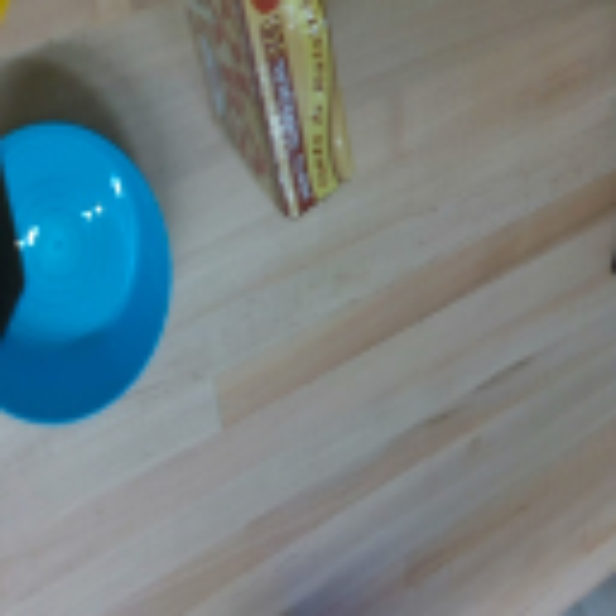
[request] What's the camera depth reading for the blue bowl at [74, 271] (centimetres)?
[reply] Depth: 40.6 centimetres.
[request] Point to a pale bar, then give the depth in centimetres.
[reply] The camera can't see the pale bar from here.
